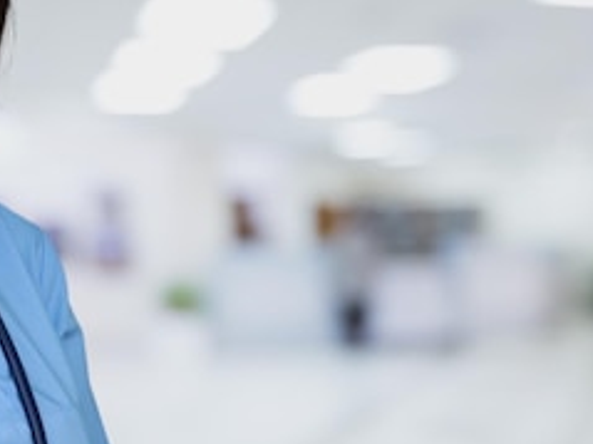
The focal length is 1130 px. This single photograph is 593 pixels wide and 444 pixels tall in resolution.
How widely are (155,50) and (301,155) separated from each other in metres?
7.37

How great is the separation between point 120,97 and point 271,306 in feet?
11.5

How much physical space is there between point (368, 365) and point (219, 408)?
2.40 meters

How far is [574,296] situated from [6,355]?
43.3 feet

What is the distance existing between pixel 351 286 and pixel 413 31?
18.1ft

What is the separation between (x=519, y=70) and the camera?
8.60 m

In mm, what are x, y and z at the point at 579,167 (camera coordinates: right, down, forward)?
(3509, -670, 14416)

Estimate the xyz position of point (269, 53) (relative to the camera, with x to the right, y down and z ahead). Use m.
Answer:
(-0.17, -0.99, 6.71)

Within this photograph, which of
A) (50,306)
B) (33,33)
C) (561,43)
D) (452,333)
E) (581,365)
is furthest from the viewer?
(452,333)

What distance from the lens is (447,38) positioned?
7.04 metres

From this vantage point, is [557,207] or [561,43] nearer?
[561,43]

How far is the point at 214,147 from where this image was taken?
37.4 feet

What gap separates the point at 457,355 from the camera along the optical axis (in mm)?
10216

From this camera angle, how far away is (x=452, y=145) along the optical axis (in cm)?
1424

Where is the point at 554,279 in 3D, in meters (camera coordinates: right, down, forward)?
(2.84, 0.64, 12.72)

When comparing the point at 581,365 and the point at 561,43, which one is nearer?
the point at 561,43

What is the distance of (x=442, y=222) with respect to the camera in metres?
15.5

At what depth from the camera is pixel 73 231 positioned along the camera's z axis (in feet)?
32.5

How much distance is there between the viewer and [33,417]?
785 millimetres

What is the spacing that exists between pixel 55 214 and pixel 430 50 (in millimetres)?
4015

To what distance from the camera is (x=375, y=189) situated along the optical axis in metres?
16.7

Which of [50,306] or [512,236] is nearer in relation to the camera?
[50,306]

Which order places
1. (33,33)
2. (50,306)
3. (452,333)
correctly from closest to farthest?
(50,306), (33,33), (452,333)
